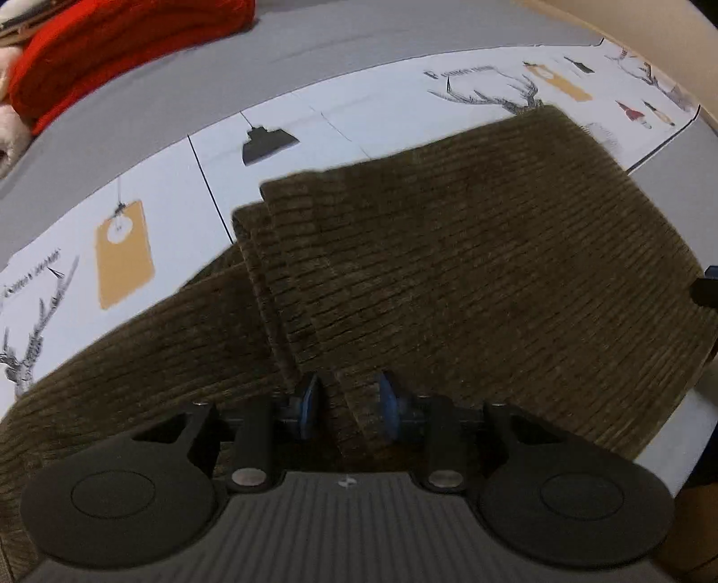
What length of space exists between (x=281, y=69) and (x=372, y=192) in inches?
13.97

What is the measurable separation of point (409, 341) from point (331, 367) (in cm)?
3.7

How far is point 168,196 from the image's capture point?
26.7cm

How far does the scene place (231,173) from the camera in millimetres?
274

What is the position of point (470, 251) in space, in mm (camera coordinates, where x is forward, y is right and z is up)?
(166, 63, 25)

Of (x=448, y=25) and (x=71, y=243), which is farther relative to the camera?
(x=448, y=25)

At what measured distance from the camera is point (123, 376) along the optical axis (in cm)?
14.8

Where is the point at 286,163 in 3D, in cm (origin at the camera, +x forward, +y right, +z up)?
(27.4, -5.7, 12.0)

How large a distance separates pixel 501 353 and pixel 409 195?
0.319 ft

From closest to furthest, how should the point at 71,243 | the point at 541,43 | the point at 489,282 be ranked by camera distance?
the point at 489,282, the point at 71,243, the point at 541,43

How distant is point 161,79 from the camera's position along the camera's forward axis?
429 mm

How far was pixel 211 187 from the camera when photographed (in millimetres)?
267

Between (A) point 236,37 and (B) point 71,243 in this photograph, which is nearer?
(B) point 71,243

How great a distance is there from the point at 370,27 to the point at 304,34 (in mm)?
122

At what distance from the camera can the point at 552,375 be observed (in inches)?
5.41

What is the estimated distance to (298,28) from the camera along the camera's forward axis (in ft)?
1.59

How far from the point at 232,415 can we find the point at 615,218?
250 mm

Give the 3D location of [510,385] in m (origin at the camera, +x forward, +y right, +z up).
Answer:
(0.137, 0.073, -0.040)

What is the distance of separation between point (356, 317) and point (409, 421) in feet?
0.20

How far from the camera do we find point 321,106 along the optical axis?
0.32m

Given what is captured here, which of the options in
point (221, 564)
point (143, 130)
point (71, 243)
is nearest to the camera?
point (221, 564)

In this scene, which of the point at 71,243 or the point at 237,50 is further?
the point at 237,50

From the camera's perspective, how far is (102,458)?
5.4 centimetres
